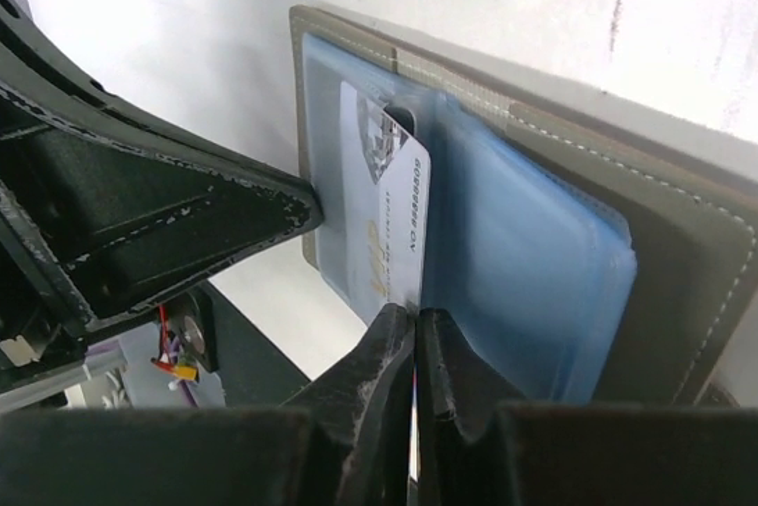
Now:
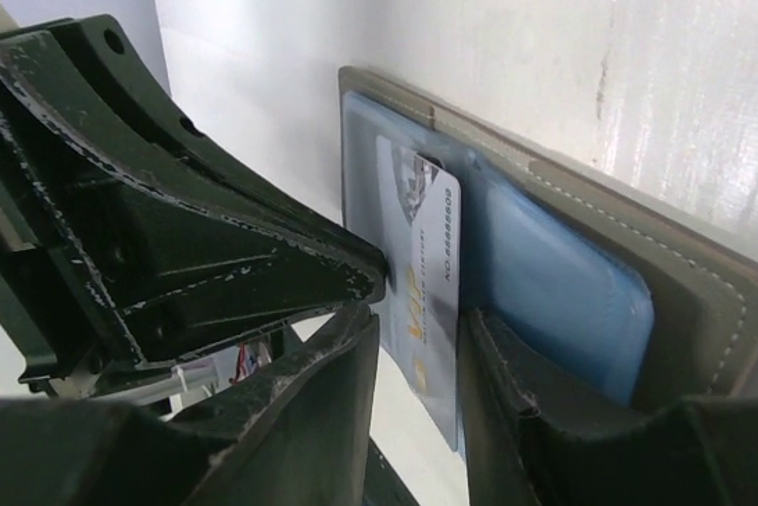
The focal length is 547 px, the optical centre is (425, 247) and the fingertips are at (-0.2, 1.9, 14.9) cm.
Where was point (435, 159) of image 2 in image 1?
[404, 111]
